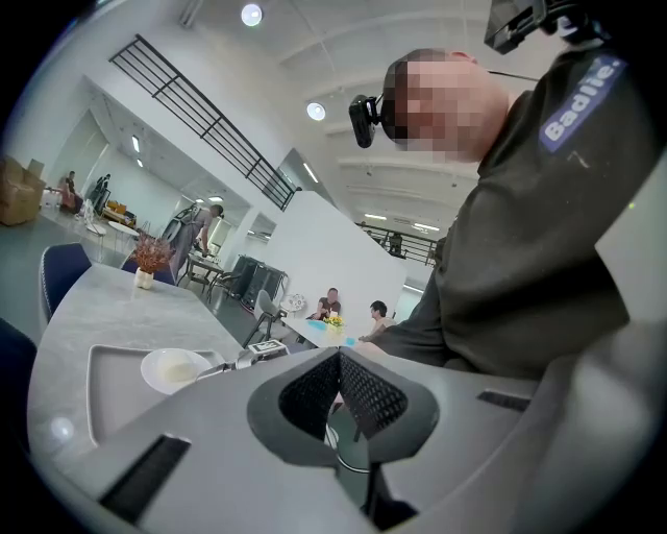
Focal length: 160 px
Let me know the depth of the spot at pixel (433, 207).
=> ~16.9 feet
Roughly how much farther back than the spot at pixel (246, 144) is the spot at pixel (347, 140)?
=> ~4.5 feet
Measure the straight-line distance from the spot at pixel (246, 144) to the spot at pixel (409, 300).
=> ~20.8 feet
